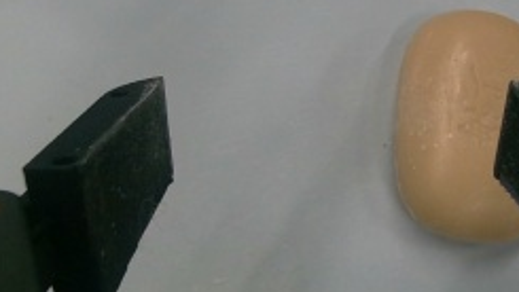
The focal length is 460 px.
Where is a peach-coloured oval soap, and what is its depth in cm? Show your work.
Location: (475, 49)
Opposite edges: (455, 237), (481, 12)
Apparent span = sqrt((481 - 455)**2 + (237 - 12)**2) = 226 px
Actual span ~ 9.0 cm
Distance = focal length * actual span / apparent span = 460 * 9.0 / 226 = 18.3 cm
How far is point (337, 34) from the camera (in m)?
0.208
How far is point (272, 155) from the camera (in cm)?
19.0
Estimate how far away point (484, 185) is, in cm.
15.9
